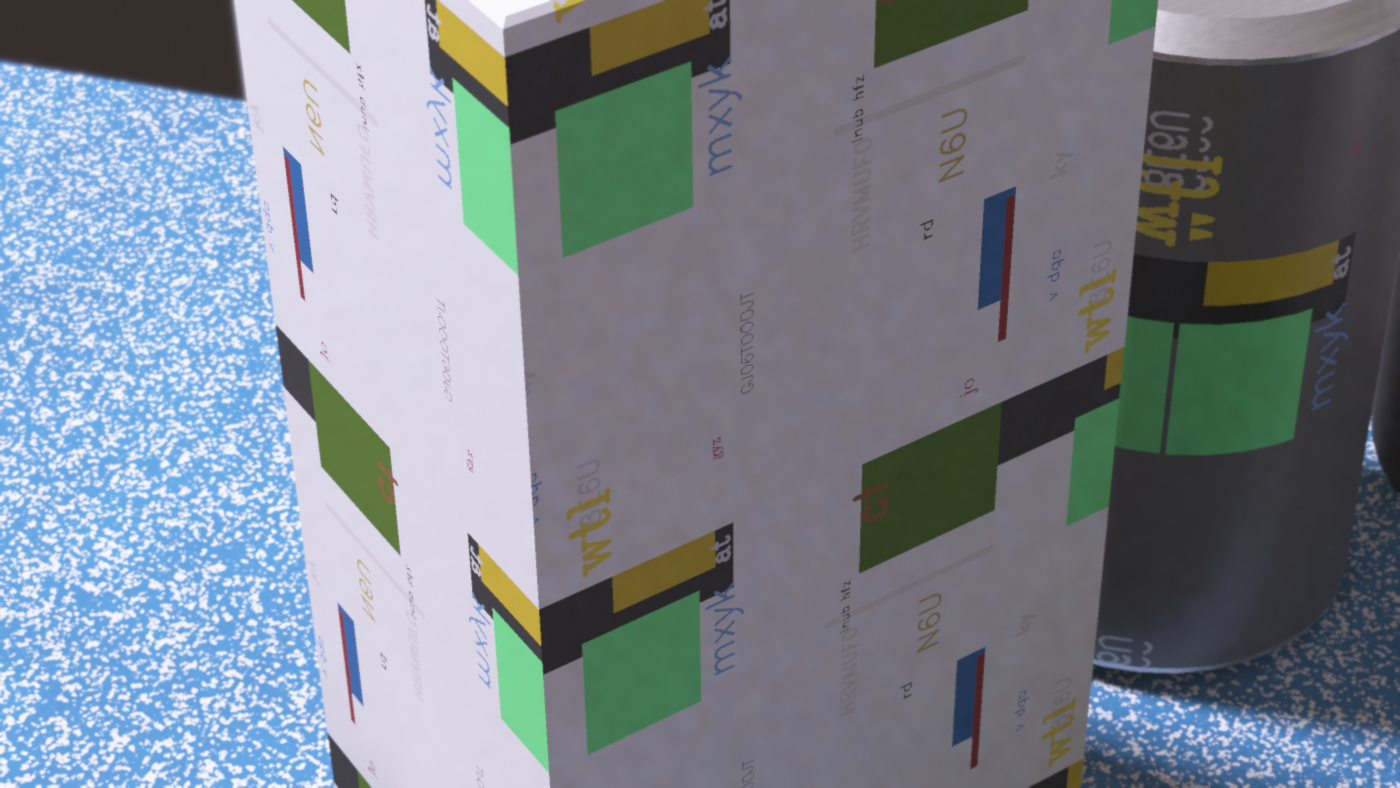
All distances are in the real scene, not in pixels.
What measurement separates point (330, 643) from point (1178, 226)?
0.131 meters

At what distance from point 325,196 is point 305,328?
0.028 meters

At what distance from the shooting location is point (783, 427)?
0.340 m

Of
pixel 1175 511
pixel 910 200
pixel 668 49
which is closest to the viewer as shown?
pixel 668 49

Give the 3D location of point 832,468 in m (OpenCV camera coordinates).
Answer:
(0.016, 0.009, 0.349)

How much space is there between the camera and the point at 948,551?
371mm

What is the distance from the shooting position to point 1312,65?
0.399 m

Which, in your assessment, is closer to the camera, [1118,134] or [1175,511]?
[1118,134]

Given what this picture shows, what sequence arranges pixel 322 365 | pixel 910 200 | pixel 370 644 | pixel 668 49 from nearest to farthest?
pixel 668 49 < pixel 910 200 < pixel 322 365 < pixel 370 644

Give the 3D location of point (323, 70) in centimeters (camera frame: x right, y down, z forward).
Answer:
(-4.2, -3.6, 32.9)

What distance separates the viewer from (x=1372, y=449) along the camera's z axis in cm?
51.7

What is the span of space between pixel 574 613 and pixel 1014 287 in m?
0.065

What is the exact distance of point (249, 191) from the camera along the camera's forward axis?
58.3 centimetres

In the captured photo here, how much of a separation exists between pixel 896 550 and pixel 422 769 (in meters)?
0.072

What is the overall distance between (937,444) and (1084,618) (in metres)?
0.050

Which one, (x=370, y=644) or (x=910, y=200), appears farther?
(x=370, y=644)

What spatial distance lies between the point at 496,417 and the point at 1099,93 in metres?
0.080

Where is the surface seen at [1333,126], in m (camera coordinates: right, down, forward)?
(0.087, -0.037, 0.407)

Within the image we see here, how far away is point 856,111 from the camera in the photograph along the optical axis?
319 mm

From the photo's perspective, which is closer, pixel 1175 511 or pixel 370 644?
pixel 370 644

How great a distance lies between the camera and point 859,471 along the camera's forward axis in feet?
1.156

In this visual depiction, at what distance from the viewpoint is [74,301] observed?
55.5cm

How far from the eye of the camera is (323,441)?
0.376 m
